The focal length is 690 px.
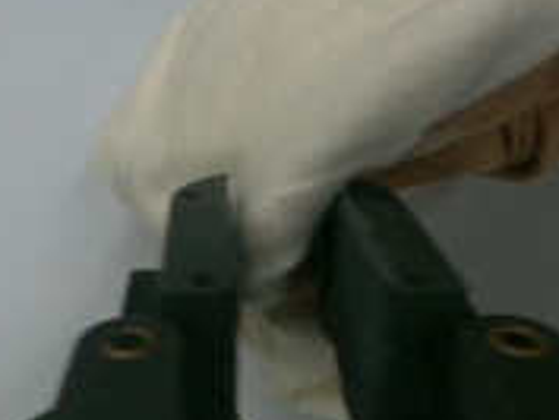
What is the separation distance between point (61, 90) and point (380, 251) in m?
0.178

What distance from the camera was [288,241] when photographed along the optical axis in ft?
0.302

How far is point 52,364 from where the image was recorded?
0.592 feet

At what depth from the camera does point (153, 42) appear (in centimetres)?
23.0

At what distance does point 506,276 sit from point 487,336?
0.111 metres

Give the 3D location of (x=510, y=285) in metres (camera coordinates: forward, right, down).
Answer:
(0.171, 0.055, 0.018)

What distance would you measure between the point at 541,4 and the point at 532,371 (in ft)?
0.134

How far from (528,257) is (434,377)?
0.111m

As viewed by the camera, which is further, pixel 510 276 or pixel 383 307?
pixel 510 276

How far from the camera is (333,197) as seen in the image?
92mm

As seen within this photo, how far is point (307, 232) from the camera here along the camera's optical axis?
0.305 feet

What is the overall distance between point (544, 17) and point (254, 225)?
4.3cm

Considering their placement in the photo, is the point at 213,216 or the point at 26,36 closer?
the point at 213,216

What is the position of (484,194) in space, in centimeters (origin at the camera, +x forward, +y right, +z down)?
(18.3, 5.3, -0.4)

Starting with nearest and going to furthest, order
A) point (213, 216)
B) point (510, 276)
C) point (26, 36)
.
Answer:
point (213, 216)
point (510, 276)
point (26, 36)

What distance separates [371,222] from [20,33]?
0.203m

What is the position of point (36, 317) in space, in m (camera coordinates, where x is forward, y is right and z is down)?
(0.187, -0.068, 0.030)

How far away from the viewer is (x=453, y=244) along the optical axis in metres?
0.178

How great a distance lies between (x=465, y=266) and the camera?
17.5 centimetres

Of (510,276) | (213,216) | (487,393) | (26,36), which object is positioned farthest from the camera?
(26,36)

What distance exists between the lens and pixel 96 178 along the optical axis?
207 millimetres

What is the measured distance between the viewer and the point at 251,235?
0.306 feet

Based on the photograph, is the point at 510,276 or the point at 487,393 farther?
the point at 510,276
